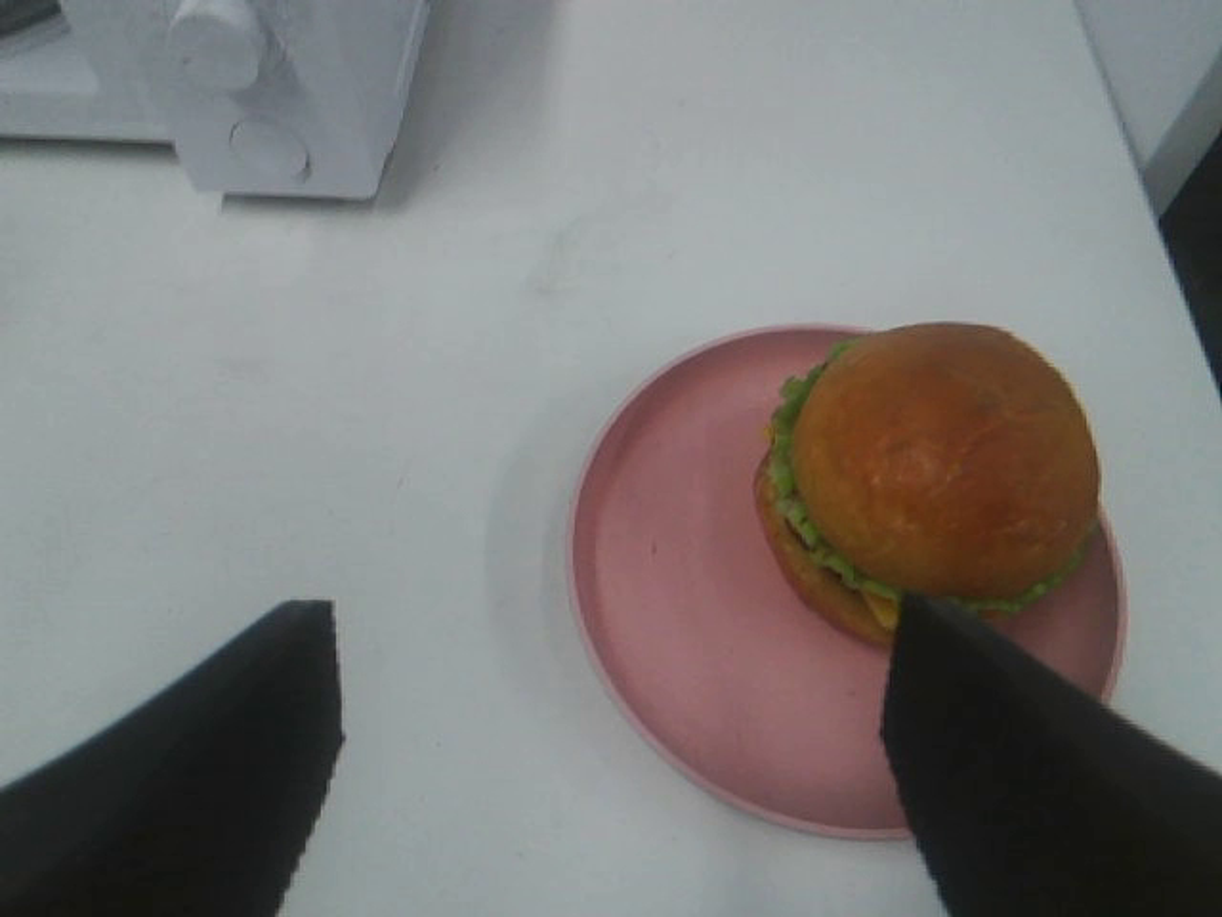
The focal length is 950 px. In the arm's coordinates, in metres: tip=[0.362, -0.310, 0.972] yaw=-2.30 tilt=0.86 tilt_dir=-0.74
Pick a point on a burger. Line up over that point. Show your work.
Burger: at (936, 480)
Spot straight below the gripper: (581, 842)
Offset right in the picture ≈ 0.110 m
Offset up in the picture ≈ 0.099 m
Picture right, in the arm's axes = (cos(yaw), sin(yaw)) = (cos(-2.30), sin(-2.30)) = (-0.666, -0.746)
Picture up, in the arm's axes = (-sin(yaw), cos(yaw)) = (0.746, -0.666)
Move = offset right × picture right + offset up × picture up = 0.110 × (-0.666, -0.746) + 0.099 × (0.746, -0.666) = (0.001, -0.148) m
Target = tip + move = (0.362, -0.310) + (0.001, -0.148) = (0.363, -0.458) m
Distance to move = √(0.001² + (-0.148)²) = 0.148 m
Lined up already (within 0.02 m)? 0.148 ≥ 0.02, so no
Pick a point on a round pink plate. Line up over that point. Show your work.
Round pink plate: at (669, 575)
Spot straight below the gripper: (581, 842)
Offset right in the picture ≈ 0.034 m
Offset up in the picture ≈ 0.099 m
Picture right, in the arm's axes = (cos(yaw), sin(yaw)) = (cos(-2.30), sin(-2.30)) = (-0.666, -0.746)
Picture up, in the arm's axes = (-sin(yaw), cos(yaw)) = (0.746, -0.666)
Move = offset right × picture right + offset up × picture up = 0.034 × (-0.666, -0.746) + 0.099 × (0.746, -0.666) = (0.051, -0.091) m
Target = tip + move = (0.362, -0.310) + (0.051, -0.091) = (0.413, -0.401) m
Distance to move = √(0.051² + (-0.091)²) = 0.104 m
Lined up already (within 0.02 m)? 0.104 ≥ 0.02, so no
